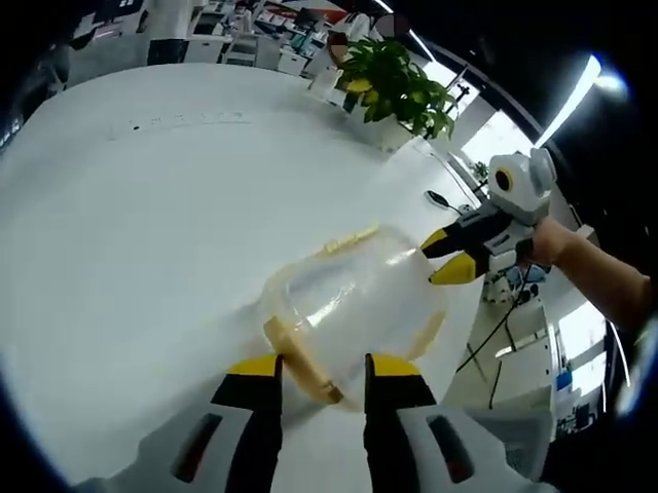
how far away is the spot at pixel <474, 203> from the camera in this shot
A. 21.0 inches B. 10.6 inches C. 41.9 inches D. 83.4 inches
C.
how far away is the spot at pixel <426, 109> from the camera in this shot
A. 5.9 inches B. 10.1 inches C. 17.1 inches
C.
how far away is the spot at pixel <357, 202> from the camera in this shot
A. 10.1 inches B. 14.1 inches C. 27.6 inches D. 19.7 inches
B.
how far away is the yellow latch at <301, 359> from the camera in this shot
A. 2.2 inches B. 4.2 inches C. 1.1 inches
B.
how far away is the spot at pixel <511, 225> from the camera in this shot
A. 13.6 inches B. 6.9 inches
B.
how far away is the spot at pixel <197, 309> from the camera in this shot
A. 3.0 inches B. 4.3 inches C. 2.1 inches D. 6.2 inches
D.
